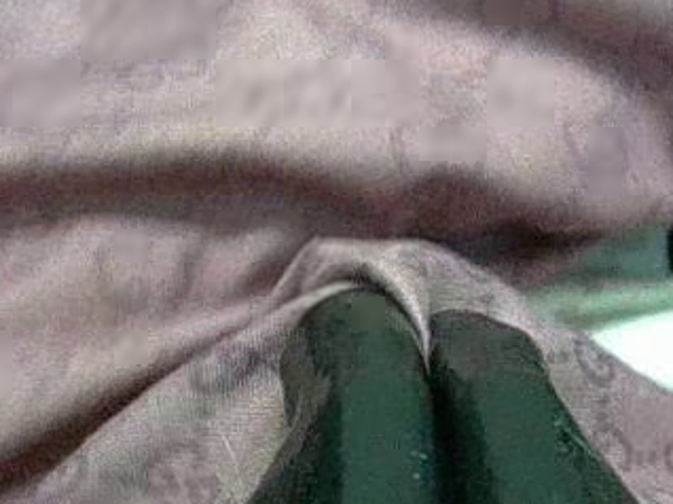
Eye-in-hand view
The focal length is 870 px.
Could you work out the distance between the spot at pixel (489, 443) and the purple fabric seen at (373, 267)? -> around 37 mm
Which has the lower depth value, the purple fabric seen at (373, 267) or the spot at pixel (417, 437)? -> the spot at pixel (417, 437)
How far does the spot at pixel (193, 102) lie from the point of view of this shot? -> around 135 mm
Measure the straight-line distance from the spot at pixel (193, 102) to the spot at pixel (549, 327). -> around 64 mm
